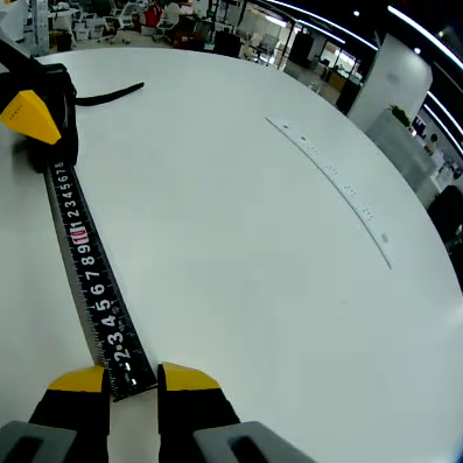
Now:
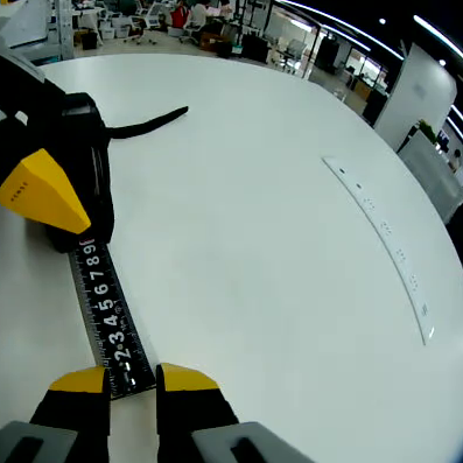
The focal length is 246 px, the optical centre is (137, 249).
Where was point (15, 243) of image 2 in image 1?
[5, 172]
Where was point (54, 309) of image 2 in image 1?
[34, 208]
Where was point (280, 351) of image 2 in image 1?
[223, 237]
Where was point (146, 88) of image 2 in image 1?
[112, 72]
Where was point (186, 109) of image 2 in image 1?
[142, 84]
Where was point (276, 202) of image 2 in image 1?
[217, 142]
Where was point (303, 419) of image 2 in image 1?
[261, 299]
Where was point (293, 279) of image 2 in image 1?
[231, 190]
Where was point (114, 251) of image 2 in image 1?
[82, 170]
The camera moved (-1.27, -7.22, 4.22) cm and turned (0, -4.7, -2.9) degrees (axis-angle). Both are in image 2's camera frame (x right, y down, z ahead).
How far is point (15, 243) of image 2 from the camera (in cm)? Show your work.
Same point in image 1: (5, 172)
Lens distortion: too large to triangulate
Depth by eye: about 16.4 cm
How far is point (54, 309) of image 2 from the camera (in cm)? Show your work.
Same point in image 1: (34, 208)
Lens distortion: too large to triangulate
Depth by eye: about 14.1 cm
